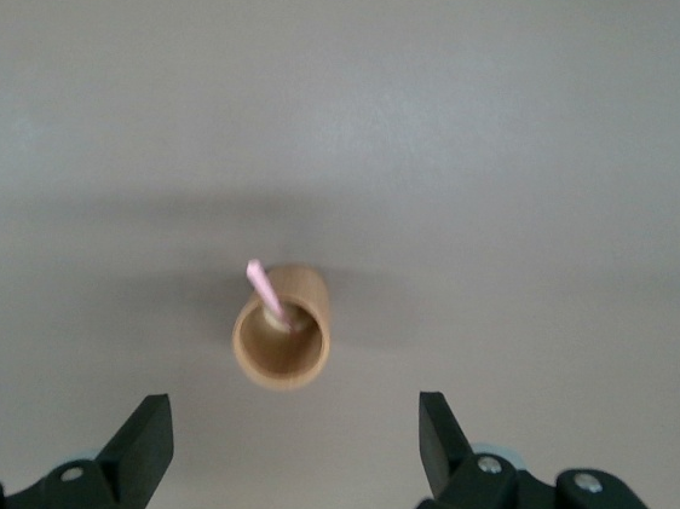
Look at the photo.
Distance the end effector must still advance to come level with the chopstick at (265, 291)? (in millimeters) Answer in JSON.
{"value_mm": 216}

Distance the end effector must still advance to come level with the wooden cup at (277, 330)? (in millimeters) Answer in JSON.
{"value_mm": 330}

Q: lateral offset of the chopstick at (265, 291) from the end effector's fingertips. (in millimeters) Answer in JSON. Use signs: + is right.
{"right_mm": -36}

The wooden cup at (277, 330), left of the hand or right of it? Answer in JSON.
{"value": "left"}

